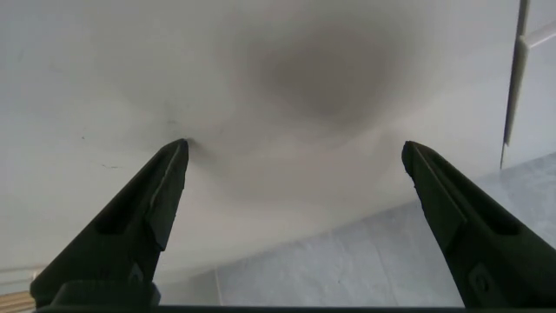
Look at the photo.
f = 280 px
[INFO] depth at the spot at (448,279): 0.577 m
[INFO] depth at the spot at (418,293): 0.607 m
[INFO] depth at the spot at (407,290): 0.620 m
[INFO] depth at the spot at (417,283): 0.610 m
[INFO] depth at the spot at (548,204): 0.496 m
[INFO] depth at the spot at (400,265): 0.630 m
